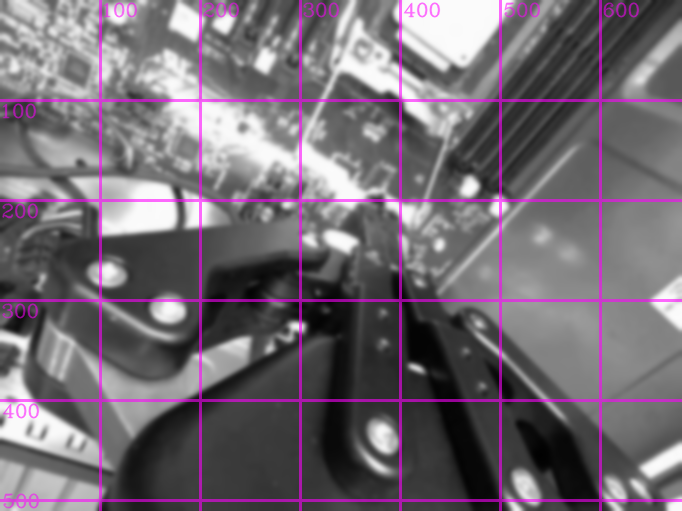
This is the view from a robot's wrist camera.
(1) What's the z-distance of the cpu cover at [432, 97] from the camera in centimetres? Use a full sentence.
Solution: From where the picture was taken, the cpu cover at [432, 97] is about 19.9 cm away.
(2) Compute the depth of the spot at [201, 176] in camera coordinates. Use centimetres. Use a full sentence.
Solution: From the viewpoint of this photo, the spot at [201, 176] is 22.4 cm away.
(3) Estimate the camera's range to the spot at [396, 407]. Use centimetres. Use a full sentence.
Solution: Along the camera's viewing axis, the spot at [396, 407] is 7.0 cm out.
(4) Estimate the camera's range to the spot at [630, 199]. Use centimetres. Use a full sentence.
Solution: The image puts the spot at [630, 199] at a depth of 17.0 cm.
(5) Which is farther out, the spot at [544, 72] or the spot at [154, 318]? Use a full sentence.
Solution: Between the spot at [544, 72] and the spot at [154, 318], the object deeper in the scene is the spot at [544, 72].
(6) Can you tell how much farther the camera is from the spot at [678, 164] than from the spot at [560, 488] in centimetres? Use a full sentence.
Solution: From the camera, the spot at [678, 164] is more distant than the spot at [560, 488] by 7.3 cm.
